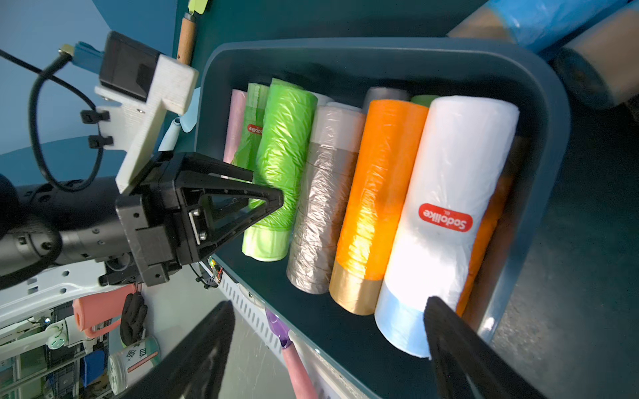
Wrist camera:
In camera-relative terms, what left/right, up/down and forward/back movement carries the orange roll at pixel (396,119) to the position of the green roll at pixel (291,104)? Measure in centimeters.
left: 7.5 cm; up: 2.5 cm; forward: 4.2 cm

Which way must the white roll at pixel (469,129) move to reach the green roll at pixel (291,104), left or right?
left

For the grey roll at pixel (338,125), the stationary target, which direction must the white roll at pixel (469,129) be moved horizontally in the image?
left

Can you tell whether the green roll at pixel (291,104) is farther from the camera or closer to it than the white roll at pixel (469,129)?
farther

